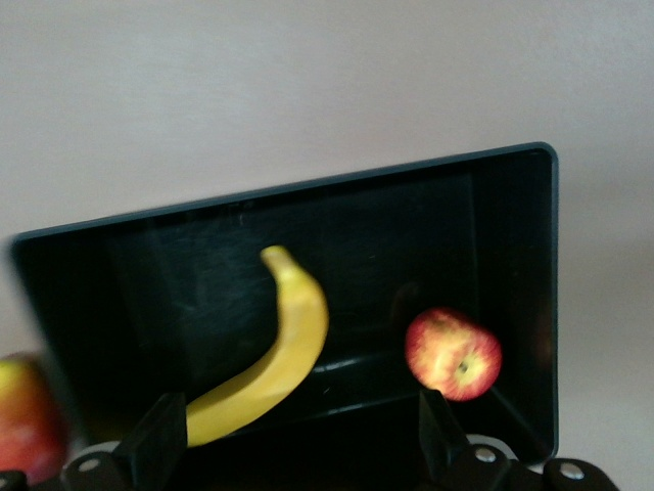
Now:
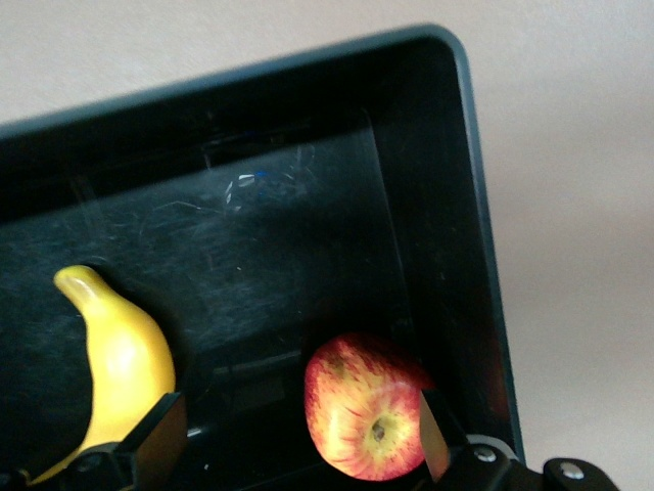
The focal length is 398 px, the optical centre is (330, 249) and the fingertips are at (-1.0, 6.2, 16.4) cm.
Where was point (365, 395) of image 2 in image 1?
[460, 343]
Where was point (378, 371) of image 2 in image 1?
[467, 329]
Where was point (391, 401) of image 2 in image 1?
[474, 348]
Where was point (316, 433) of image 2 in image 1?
[420, 367]
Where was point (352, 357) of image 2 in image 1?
[447, 320]
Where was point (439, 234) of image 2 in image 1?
[518, 248]
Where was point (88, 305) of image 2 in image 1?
[283, 271]
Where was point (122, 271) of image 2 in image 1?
[297, 252]
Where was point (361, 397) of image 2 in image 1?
[457, 344]
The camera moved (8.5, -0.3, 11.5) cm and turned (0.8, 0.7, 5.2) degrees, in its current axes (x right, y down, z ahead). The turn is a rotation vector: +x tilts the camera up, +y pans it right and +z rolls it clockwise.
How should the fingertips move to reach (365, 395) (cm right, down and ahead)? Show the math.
Same point in image 1: (460, 343)
Lens distortion: small
With the camera's turn undone = (460, 343) rotated by (-0.8, -0.7, -5.2) degrees = (463, 337)
Parallax in x = 463 - 365 = 98 px
Pixels from centre = 463 - 330 = 133 px
Depth = (focal length · move right - pixels from centre · move ahead) / parallax = (398 · 8.5 - 133 · 11.5) / 98 = (3383 - 1529.5) / 98 = 1853.5 / 98 = 18.9 cm
Right of the camera = (x - centre x) · depth / focal length = (365 - 330) · 18.9 / 398 = 1.7 cm
Down from the camera = (y - centre y) · depth / focal length = (395 - 249) · 18.9 / 398 = 6.9 cm
Offset = (right, down, depth) - fingertips = (1.7, 6.9, 18.9) - (-1.0, 6.2, 16.4) = (2.7, 0.7, 2.5) cm
Is that point where the fingertips would close? no
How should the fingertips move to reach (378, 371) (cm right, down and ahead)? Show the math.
Same point in image 1: (467, 329)
Lens distortion: small
With the camera's turn undone = (467, 329) rotated by (-0.8, -0.7, -5.2) degrees = (469, 322)
Parallax in x = 469 - 378 = 91 px
Pixels from centre = 469 - 330 = 139 px
Depth = (focal length · move right - pixels from centre · move ahead) / parallax = (398 · 8.5 - 139 · 11.5) / 91 = (3383 - 1598.5) / 91 = 1784.5 / 91 = 19.6 cm
Right of the camera = (x - centre x) · depth / focal length = (378 - 330) · 19.6 / 398 = 2.4 cm
Down from the camera = (y - centre y) · depth / focal length = (371 - 249) · 19.6 / 398 = 6.0 cm
Offset = (right, down, depth) - fingertips = (2.4, 6.0, 19.6) - (-1.0, 6.2, 16.4) = (3.4, -0.2, 3.2) cm
Is that point where the fingertips would close? no
